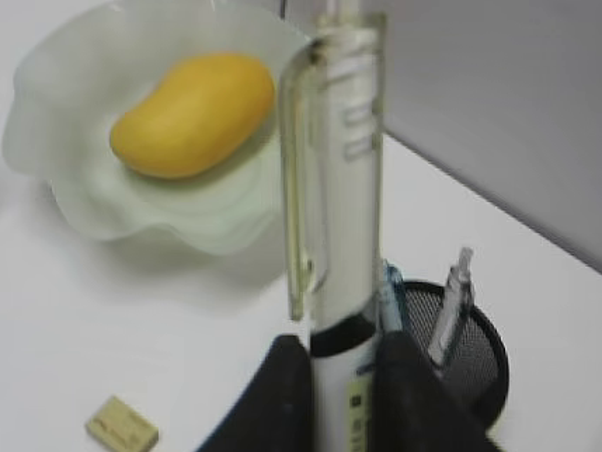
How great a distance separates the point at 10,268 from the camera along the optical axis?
428mm

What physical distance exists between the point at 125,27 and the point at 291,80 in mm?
428

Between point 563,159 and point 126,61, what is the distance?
308mm

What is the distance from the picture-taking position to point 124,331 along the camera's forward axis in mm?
409

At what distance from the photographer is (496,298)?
44.4 cm

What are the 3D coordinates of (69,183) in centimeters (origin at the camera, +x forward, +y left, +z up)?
(43.3, 14.0, 2.6)

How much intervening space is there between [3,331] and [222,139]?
175 mm

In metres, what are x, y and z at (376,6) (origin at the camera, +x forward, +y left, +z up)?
(0.464, -0.051, 0.147)

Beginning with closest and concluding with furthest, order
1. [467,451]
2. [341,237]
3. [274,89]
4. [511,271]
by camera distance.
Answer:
1. [467,451]
2. [341,237]
3. [511,271]
4. [274,89]

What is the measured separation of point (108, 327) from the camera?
410 mm

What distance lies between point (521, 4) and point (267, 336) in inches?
9.66

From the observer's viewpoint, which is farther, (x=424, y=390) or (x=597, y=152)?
(x=597, y=152)

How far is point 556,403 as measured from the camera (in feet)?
1.325

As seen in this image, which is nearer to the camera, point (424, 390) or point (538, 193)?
point (424, 390)

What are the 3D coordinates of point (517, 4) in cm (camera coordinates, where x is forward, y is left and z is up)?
(40.2, -12.7, 13.0)

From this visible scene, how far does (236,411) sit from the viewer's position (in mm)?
92

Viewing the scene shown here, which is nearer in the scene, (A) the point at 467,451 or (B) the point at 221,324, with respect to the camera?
(A) the point at 467,451

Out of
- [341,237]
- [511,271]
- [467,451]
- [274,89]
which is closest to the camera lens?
[467,451]

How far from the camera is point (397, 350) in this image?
0.357 ft

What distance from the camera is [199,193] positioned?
0.477 meters

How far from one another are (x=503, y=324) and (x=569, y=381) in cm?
5.2

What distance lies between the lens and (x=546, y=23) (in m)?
0.397

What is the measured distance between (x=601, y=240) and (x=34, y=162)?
1.224ft
